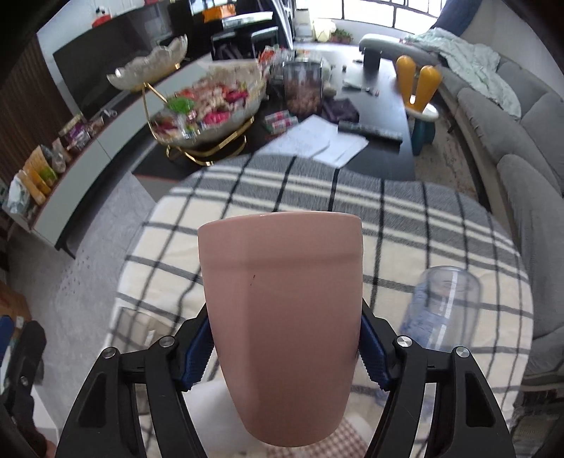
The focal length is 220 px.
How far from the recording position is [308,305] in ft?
0.234

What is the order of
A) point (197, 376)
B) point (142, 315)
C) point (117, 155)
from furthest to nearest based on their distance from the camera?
point (117, 155), point (142, 315), point (197, 376)

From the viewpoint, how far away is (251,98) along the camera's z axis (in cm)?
37.6

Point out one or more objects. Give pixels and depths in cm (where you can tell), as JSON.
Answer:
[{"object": "checked cloth", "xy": [353, 197], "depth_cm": 24.6}, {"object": "pink cup", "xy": [282, 317], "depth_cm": 7.0}, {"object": "clear plastic cup", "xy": [440, 307]}, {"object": "grey sofa", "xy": [511, 141]}]

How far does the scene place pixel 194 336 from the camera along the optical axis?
78 mm

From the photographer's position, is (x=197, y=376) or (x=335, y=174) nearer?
(x=197, y=376)

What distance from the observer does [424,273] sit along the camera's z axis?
0.520 ft

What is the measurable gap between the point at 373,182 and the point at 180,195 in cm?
26.3

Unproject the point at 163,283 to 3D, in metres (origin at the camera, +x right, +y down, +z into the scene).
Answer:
(-0.138, 0.046, 0.217)

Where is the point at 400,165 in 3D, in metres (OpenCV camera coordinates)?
(0.242, -0.161, 0.386)

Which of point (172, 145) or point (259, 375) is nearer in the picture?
point (259, 375)

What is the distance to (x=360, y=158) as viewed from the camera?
1.310 feet

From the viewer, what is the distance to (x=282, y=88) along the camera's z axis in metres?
0.499

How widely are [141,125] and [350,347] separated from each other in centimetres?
166.4

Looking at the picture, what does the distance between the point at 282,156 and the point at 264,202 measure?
8.3 centimetres

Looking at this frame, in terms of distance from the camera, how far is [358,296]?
8.6cm

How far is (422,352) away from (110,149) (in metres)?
1.557

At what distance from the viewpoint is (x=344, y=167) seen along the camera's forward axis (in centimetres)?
39.0
